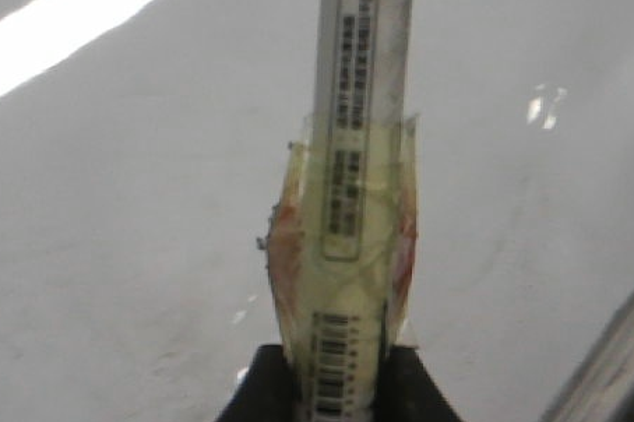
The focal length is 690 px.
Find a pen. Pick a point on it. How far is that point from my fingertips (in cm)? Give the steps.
Where the fingertips would meet: at (335, 397), depth ≈ 11.6 cm
Pen: at (365, 104), depth ≈ 9.1 cm
Ahead = object depth - fingertip depth = 9.1 - 11.6 = -2.5 cm
Right of the fingertips ≈ 0.4 cm
Down from the fingertips ≈ -4.6 cm
Distance = √(ahead² + right² + down²) = √((-2.5)² + 0.4² + (-4.6)²) = 5.3 cm
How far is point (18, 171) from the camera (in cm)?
17.4
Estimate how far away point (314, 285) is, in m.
0.10
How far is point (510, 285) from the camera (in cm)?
21.9
